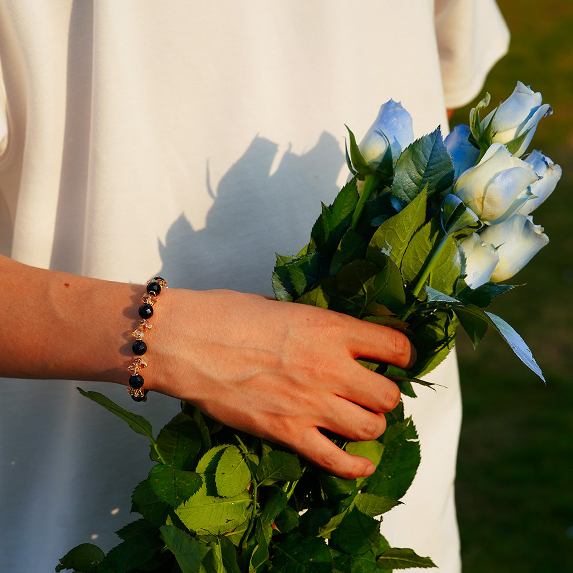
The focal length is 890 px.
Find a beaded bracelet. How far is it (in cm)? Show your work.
Location: (138, 336)
Endpoints: (133, 398), (153, 277)
Span in the image = sqrt((153 - 133)^2 + (398 - 277)^2) = 123 px
True span: about 6.1 cm
Depth = focal length * true span / span in the image = 890 * 6.1 / 123 = 44.1 cm
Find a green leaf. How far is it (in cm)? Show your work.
Location: (399, 231)
Endpoints: (374, 259), (426, 195)
Span in the image = sqrt((426 - 374)^2 + (259 - 195)^2) = 82 px
True span: about 4.1 cm
Depth = focal length * true span / span in the image = 890 * 4.1 / 82 = 44.5 cm
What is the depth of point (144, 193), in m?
0.52
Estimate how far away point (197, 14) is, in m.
0.52
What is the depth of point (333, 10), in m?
0.54
